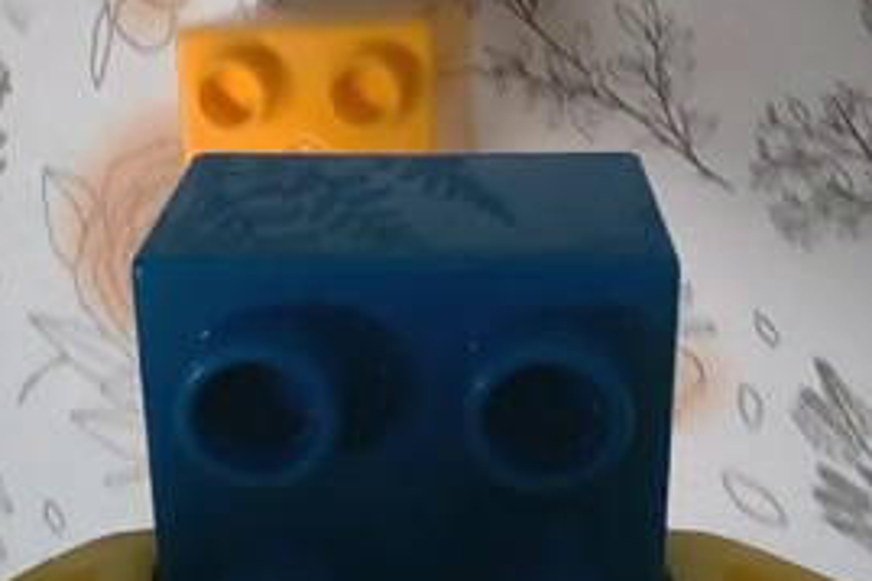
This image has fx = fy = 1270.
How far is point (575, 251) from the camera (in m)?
0.076
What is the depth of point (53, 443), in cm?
20.9
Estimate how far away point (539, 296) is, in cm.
7.6
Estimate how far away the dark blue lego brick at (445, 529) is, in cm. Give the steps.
Physical span ≈ 3.2 cm
Endpoints: (157, 529), (662, 529)
Span in the image = 662 − 157 = 505 px
Distance = focal length × physical span ÷ span in the image = 1270 × 3.2 ÷ 505 = 8.0 cm
